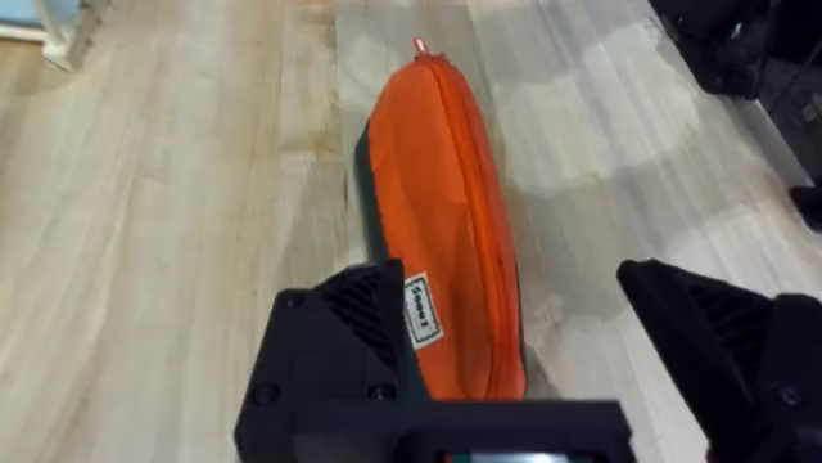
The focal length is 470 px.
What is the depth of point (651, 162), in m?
0.42
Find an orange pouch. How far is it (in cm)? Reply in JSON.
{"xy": [427, 172], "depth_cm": 25.4}
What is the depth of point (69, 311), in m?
0.26
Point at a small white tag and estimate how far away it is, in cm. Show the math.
Pixel: (420, 313)
Opposite edges: (409, 277), (429, 344)
Apparent size = √((429 − 409)² + (344 − 277)²) = 70 px
True size ≈ 3.8 cm
Depth = focal length × true size / apparent size = 470 × 3.8 / 70 = 25.5 cm
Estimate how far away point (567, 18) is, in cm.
50.8
